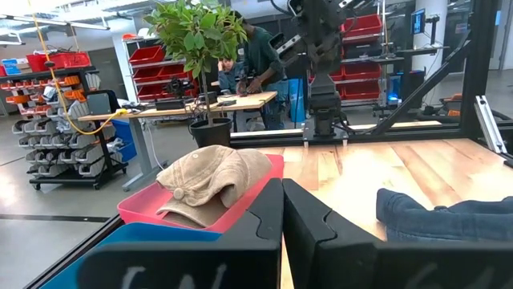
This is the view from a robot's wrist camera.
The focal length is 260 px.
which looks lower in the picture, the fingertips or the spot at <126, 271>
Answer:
the spot at <126, 271>
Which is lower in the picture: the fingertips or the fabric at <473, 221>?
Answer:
the fabric at <473, 221>
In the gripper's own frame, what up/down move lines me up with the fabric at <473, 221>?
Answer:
down 0.115 m
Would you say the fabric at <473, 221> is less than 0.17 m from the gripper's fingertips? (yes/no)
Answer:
no
